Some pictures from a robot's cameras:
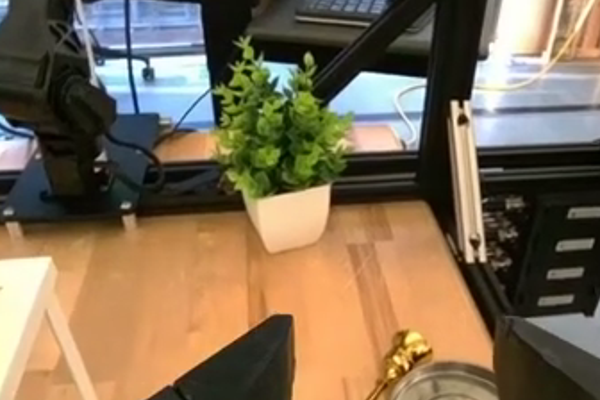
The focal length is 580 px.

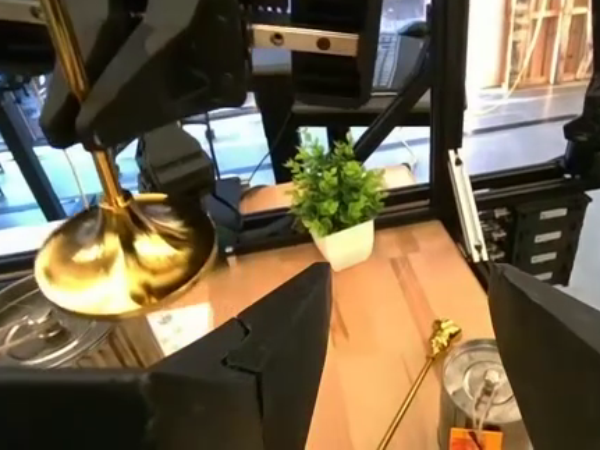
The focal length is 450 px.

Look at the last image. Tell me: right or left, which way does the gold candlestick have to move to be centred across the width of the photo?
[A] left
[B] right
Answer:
[A] left
